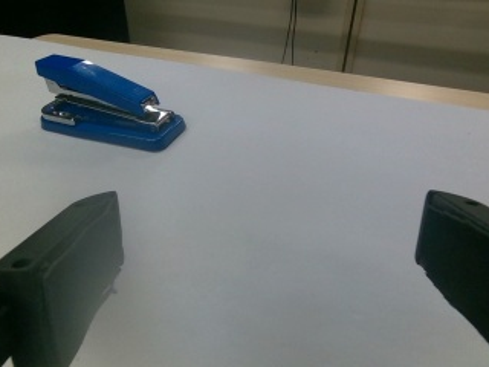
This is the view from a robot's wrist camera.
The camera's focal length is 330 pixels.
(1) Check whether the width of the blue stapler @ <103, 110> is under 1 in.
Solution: No.
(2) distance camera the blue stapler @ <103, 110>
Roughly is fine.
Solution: Roughly 28 cm from the viewpoint.
